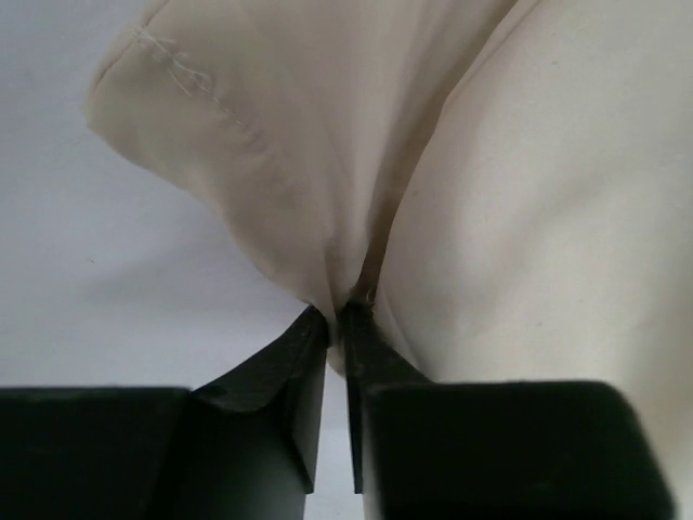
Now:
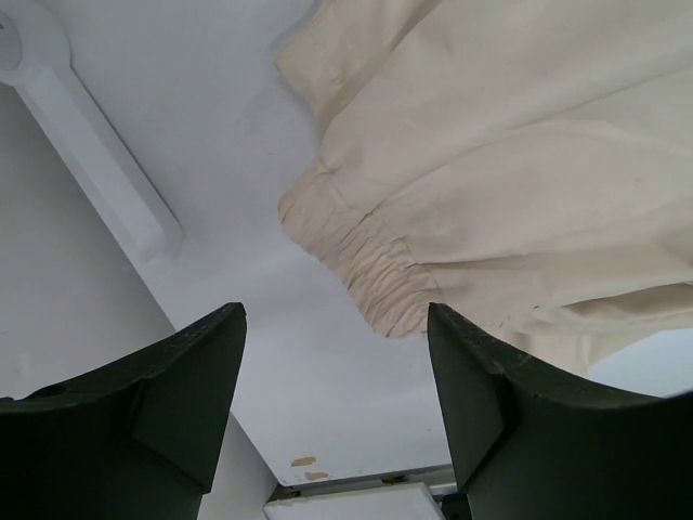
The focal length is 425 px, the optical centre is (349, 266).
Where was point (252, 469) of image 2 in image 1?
out of view
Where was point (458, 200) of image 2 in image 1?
hidden
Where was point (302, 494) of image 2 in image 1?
out of view
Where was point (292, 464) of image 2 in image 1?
out of view
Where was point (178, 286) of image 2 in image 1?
out of view
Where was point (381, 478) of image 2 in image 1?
out of view
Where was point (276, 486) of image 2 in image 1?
out of view
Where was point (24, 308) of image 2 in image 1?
out of view
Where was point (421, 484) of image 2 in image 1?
out of view
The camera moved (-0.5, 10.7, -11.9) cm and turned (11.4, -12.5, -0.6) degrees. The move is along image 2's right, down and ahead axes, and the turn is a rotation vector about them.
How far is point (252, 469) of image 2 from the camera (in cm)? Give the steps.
Match in image 1: out of view, so can't triangulate
Depth by eye ≈ 44.5 cm
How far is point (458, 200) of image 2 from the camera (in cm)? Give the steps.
Match in image 1: hidden, so can't triangulate
Depth by eye ≈ 21.7 cm
